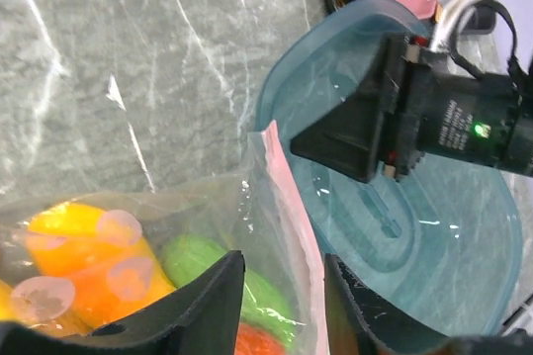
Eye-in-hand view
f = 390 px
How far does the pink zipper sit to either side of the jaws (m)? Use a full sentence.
The left-right offset of the pink zipper with respect to the end effector is 0.011m left.
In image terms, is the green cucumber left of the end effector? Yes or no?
yes
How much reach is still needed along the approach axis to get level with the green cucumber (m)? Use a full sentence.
The remaining forward travel before the fingers are even with the green cucumber is 0.073m.
